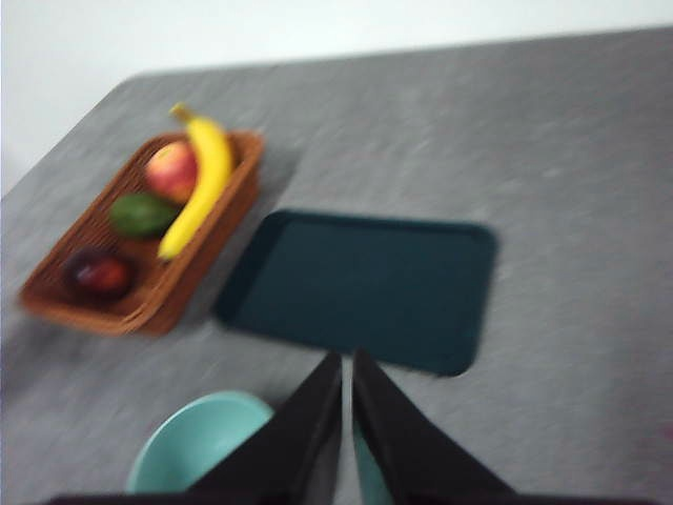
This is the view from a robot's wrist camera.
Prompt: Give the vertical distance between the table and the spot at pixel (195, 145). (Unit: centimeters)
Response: 7.5

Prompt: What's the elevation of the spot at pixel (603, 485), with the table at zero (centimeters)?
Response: 0.0

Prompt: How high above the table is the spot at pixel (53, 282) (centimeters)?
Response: 4.6

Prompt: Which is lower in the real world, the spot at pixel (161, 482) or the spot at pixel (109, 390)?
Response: spot at pixel (109, 390)

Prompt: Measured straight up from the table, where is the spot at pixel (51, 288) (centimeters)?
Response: 4.5

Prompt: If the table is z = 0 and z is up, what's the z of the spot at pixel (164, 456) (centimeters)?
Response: 3.3

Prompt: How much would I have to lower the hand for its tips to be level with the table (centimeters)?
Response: 25.7

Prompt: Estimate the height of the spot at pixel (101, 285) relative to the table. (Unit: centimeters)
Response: 4.6

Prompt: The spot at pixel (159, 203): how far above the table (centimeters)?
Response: 5.4

